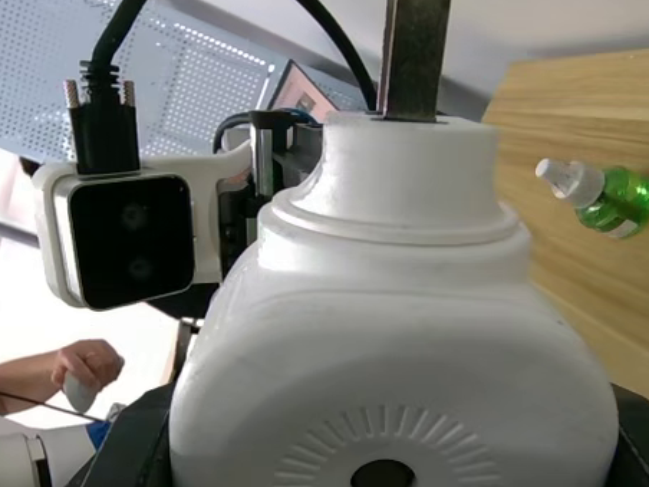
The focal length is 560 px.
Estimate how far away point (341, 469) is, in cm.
7.1
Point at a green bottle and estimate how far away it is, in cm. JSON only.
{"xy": [615, 200], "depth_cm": 38.4}
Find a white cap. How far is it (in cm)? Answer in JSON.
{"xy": [576, 184], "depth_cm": 38.0}
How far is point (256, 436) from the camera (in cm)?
6.6
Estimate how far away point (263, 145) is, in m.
0.188
